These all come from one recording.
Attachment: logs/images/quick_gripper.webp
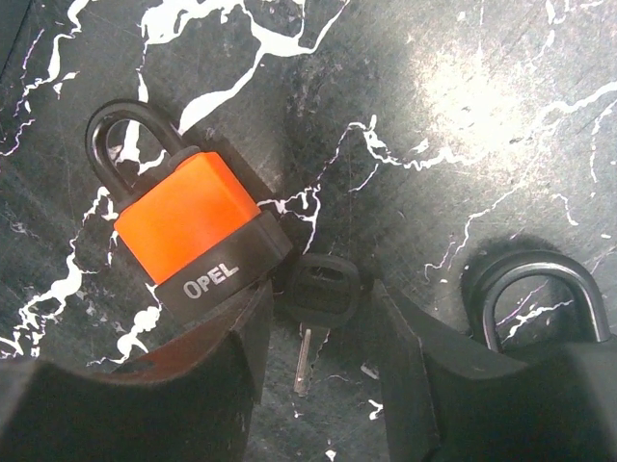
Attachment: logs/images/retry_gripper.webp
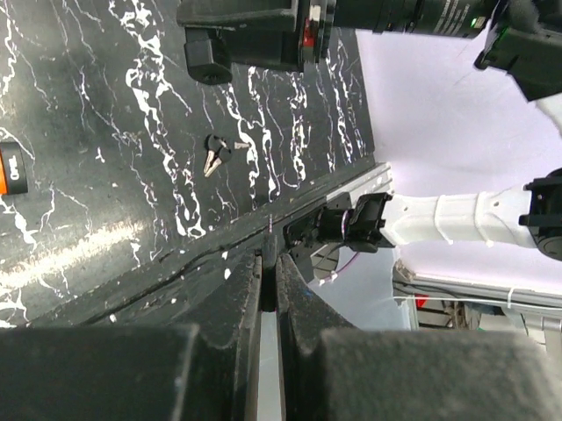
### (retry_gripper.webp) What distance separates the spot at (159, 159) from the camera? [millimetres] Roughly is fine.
453 mm

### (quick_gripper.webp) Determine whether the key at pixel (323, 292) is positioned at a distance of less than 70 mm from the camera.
Nope

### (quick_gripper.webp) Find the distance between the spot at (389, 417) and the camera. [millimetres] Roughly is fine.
110 mm

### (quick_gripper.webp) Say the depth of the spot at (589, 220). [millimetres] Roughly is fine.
134 mm

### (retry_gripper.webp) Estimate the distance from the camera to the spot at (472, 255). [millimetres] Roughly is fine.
831 mm

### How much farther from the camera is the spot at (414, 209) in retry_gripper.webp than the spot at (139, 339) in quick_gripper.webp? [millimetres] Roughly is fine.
378 mm

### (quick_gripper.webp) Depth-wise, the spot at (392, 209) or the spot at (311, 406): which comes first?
The spot at (392, 209)

